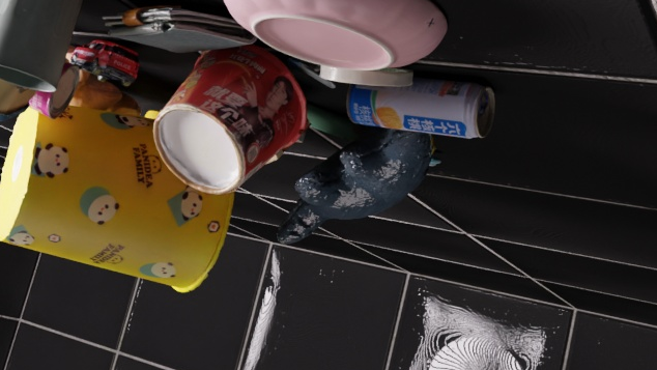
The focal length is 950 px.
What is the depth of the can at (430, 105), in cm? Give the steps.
Endpoints: (346, 96), (494, 114)
Actual size ≈ 14.4 cm
Size in the image = √((494 − 346)² + (114 − 96)²) = 149 px
Depth = focal length × actual size / size in the image = 950 × 14.4 / 149 = 91.8 cm
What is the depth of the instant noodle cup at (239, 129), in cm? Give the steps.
Endpoints: (165, 165), (289, 68)
Actual size ≈ 16.1 cm
Size in the image = √((289 − 165)² + (165 − 68)²) = 157 px
Depth = focal length × actual size / size in the image = 950 × 16.1 / 157 = 97.4 cm
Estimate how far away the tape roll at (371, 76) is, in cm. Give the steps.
Endpoints: (319, 74), (413, 78)
Actual size ≈ 8.9 cm
Size in the image = √((413 − 319)² + (78 − 74)²) = 94 px
Depth = focal length × actual size / size in the image = 950 × 8.9 / 94 = 89.9 cm
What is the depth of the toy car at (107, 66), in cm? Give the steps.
Endpoints: (68, 52), (137, 76)
Actual size ≈ 8.7 cm
Size in the image = √((137 − 68)² + (76 − 52)²) = 73 px
Depth = focal length × actual size / size in the image = 950 × 8.7 / 73 = 113.2 cm
